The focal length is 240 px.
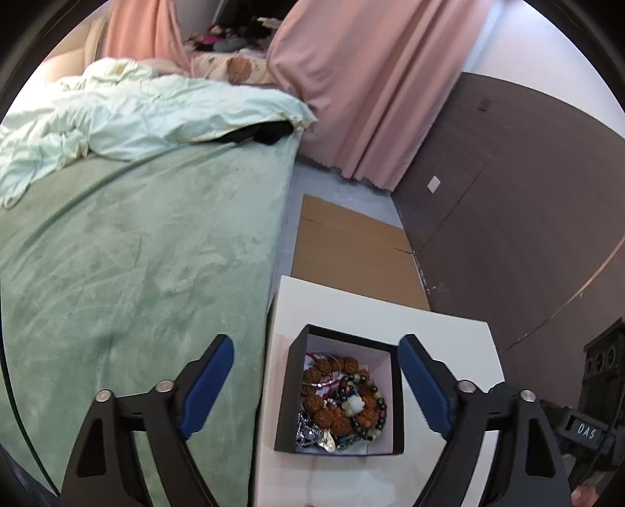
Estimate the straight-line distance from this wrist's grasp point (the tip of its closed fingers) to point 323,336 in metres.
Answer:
0.10

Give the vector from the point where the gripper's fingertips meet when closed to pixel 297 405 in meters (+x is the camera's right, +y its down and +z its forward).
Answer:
(-0.012, 0.065, 0.029)

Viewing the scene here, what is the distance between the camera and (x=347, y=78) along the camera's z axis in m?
1.07

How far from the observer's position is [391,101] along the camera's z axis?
1.15 meters

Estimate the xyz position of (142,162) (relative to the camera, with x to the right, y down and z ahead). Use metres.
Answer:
(-0.357, -0.227, 0.366)

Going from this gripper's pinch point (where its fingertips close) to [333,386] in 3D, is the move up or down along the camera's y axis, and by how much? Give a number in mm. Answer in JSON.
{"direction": "down", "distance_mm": 75}

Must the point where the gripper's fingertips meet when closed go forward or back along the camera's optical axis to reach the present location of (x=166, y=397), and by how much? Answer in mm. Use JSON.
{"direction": "back", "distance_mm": 67}

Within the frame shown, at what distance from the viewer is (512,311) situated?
24.37 inches

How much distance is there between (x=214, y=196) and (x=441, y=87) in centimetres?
153.6

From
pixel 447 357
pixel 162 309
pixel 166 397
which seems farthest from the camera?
pixel 447 357

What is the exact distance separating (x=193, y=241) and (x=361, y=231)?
107.5 centimetres

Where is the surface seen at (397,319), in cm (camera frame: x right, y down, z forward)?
(12.3, 7.1, 33.8)

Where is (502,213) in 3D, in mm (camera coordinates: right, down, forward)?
(757, -233, 735)

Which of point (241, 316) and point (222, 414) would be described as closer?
point (222, 414)

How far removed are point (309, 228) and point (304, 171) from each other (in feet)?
1.98

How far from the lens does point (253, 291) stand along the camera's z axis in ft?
0.95

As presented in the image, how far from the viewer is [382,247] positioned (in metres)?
1.25

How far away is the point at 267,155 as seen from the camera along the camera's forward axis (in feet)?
1.80

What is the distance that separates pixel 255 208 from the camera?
393mm

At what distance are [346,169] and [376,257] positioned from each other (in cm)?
72.3

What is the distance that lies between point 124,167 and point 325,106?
4.196 feet

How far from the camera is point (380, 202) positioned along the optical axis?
1605 millimetres

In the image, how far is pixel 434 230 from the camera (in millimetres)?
1157

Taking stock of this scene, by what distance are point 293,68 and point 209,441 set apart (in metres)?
1.52

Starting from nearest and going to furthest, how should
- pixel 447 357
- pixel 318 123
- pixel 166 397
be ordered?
1. pixel 166 397
2. pixel 447 357
3. pixel 318 123

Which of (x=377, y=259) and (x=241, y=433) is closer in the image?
(x=241, y=433)

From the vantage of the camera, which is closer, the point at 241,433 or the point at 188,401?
the point at 188,401
